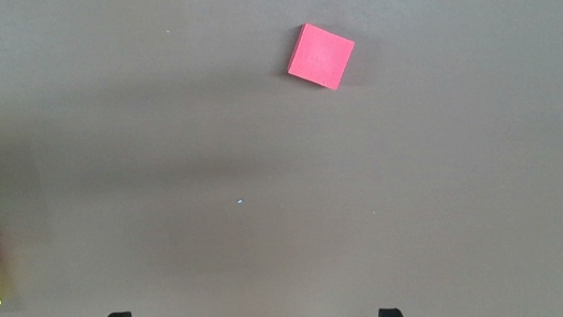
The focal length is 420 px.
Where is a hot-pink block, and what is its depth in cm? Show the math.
Position in the image: (320, 56)
Endpoints: (295, 47), (345, 65)
Apparent size = sqrt((345 - 295)^2 + (65 - 47)^2) = 53 px
True size ≈ 6.2 cm
Depth = focal length * true size / apparent size = 420 * 6.2 / 53 = 49.1 cm
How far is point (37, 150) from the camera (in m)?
0.572
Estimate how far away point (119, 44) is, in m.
0.529
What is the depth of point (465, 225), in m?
0.615
